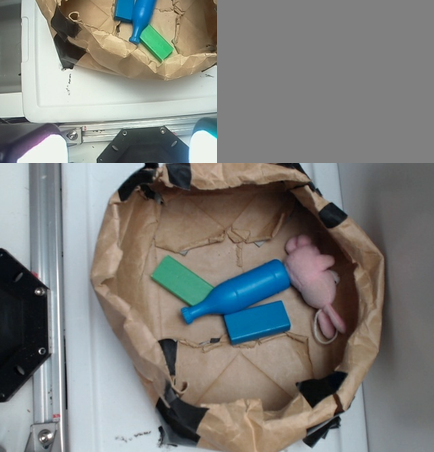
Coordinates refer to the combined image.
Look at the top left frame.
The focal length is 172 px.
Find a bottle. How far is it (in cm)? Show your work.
Pixel: (144, 6)
Edge pixels: (133, 7), (152, 14)
Size in the image = √((152 - 133)² + (14 - 7)²) = 20 px
Actual size ≈ 3.3 cm
Depth = focal length × actual size / size in the image = 172 × 3.3 / 20 = 28.4 cm
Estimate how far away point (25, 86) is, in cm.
30.0
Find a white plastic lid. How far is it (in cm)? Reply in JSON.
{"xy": [136, 94], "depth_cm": 29.8}
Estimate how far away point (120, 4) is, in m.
0.285
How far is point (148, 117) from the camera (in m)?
0.296
